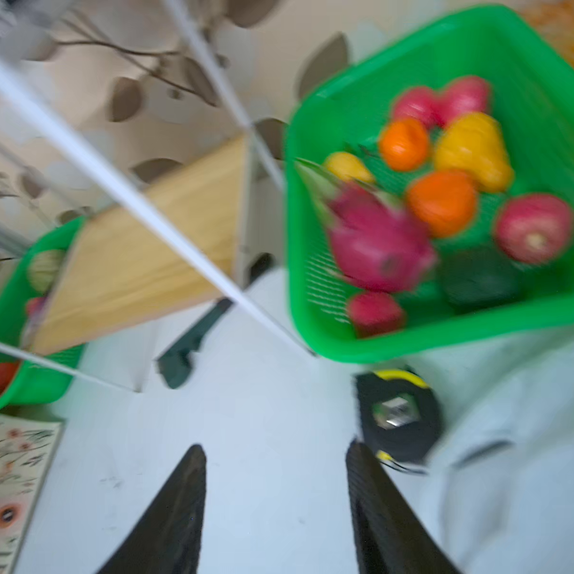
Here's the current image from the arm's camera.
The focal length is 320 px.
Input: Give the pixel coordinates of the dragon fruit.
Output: (379,242)
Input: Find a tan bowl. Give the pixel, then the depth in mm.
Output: I don't see the tan bowl anywhere in the frame.
